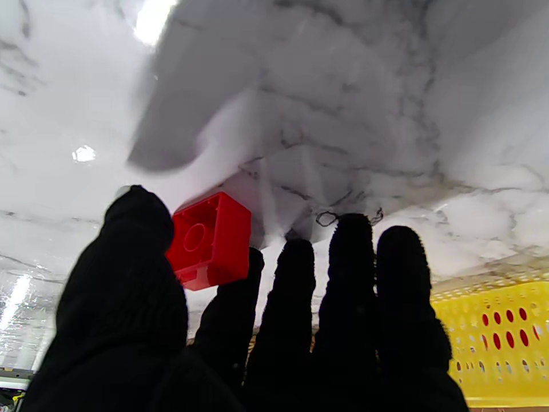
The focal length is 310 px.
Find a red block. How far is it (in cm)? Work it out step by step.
Position in the image: (207, 255)
Endpoints: (205, 287), (211, 196)
Span in pixels = √((211 - 205)² + (287 - 196)²) = 91 px
True span ≈ 3.7 cm
Distance from the camera = focal length × true span / span in pixels = 310 × 3.7 / 91 = 12.6 cm
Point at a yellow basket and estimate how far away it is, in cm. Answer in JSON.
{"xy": [545, 355], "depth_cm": 16.3}
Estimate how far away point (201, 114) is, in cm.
9.5
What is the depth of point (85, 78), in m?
0.09
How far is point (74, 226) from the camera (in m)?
0.15
